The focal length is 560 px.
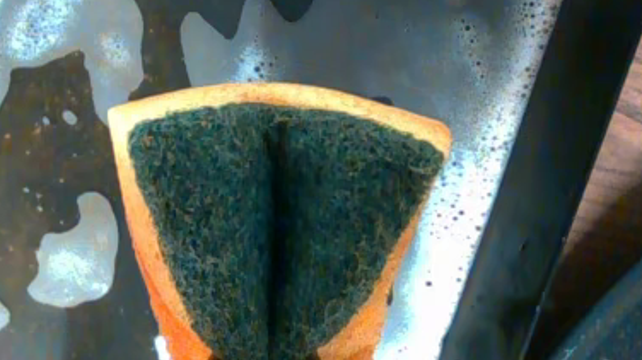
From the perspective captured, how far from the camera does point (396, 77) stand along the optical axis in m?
0.17

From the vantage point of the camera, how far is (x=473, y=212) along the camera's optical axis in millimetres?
171

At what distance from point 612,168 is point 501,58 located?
4.8 cm

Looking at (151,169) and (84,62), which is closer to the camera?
(151,169)

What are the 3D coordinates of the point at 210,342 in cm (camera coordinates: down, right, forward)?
(2.4, -1.6, 8.1)

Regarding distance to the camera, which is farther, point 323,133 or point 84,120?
point 84,120

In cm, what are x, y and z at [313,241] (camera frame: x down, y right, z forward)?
(0.9, -0.1, 8.6)

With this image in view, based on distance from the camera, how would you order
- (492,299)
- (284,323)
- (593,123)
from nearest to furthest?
(284,323) → (593,123) → (492,299)

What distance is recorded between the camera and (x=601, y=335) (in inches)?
6.32

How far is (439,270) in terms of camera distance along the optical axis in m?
0.17

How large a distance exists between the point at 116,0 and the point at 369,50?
7.8cm

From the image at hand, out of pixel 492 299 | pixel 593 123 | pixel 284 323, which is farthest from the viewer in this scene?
pixel 492 299

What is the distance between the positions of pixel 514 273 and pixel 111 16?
13.8 cm

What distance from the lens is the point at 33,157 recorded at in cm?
16.8

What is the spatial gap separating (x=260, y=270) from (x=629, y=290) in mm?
117

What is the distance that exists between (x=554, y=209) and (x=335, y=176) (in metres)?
0.08

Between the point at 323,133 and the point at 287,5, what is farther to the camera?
the point at 287,5

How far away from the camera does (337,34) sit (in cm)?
16.6

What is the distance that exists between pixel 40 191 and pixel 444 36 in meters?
0.13

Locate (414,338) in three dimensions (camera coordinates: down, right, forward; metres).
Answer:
(0.049, 0.028, 0.174)

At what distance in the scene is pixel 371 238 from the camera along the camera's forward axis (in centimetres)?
8.8

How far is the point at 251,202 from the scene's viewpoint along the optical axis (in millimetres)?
85

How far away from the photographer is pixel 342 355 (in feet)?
0.30
